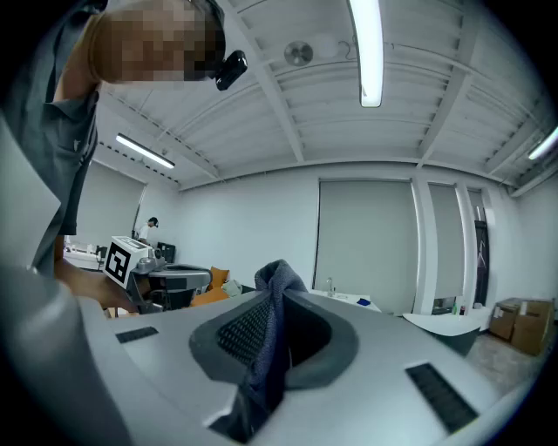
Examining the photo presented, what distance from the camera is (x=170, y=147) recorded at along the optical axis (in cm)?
160.6

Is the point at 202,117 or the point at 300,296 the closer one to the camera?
the point at 300,296

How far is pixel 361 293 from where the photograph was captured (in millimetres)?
1520

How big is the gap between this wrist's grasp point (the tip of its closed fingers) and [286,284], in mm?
13

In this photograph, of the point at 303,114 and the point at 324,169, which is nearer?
the point at 303,114

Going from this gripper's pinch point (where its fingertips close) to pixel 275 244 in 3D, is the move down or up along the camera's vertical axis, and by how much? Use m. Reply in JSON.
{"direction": "down", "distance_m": 0.232}

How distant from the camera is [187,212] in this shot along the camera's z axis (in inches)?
120.41

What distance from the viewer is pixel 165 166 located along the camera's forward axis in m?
2.444

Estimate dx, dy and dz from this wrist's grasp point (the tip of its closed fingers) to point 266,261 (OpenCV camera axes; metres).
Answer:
(-0.195, 0.501, 1.853)

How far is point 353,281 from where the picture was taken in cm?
159.6

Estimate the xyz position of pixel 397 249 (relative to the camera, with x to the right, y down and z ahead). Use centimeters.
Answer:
(163.7, 33.5, 145.9)

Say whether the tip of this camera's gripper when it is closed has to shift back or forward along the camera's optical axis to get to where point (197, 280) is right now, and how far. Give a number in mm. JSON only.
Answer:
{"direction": "forward", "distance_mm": 86}

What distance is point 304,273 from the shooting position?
1.717 meters

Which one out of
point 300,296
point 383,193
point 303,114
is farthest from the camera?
point 383,193

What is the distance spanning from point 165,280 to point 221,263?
7.760ft

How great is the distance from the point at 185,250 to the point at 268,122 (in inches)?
125.77

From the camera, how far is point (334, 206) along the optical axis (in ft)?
6.347

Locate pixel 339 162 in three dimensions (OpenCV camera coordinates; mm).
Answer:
(959, -1011, 1880)

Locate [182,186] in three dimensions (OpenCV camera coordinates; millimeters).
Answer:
(-2822, -1130, 3247)

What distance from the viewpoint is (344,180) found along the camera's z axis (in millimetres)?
1953

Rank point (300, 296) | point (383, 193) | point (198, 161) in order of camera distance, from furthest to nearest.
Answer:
1. point (198, 161)
2. point (383, 193)
3. point (300, 296)

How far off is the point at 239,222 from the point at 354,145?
2.249 meters

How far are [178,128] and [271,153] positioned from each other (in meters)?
1.556

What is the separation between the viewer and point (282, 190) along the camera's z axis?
214.0cm

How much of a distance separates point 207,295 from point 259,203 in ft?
5.409

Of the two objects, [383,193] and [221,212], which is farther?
[221,212]

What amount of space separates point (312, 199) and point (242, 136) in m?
1.411
